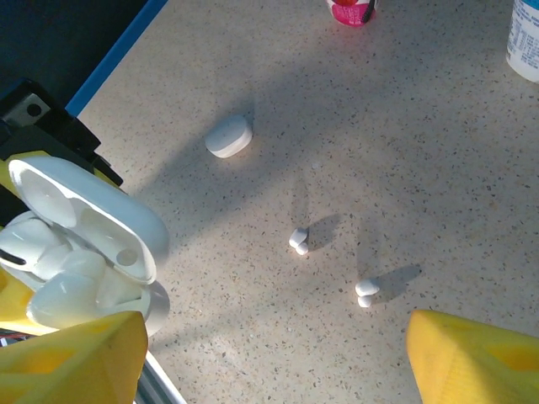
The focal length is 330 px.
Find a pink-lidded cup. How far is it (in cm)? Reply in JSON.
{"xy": [352, 13], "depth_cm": 39.0}
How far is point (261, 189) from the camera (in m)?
0.386
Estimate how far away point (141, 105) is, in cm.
53.1
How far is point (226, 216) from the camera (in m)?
0.393
